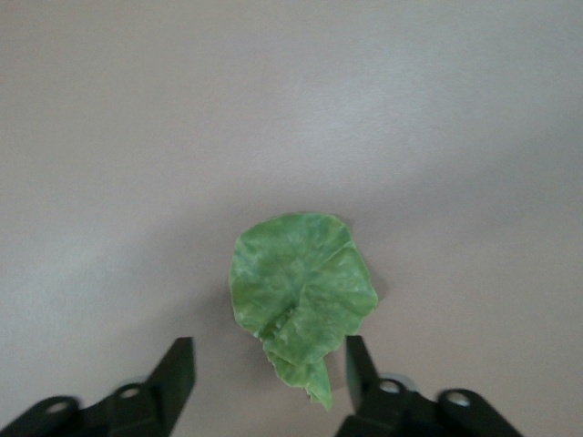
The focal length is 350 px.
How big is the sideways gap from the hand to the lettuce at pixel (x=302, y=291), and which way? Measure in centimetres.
right 1.9 cm
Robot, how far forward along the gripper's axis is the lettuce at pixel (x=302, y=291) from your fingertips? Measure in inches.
4.1 in
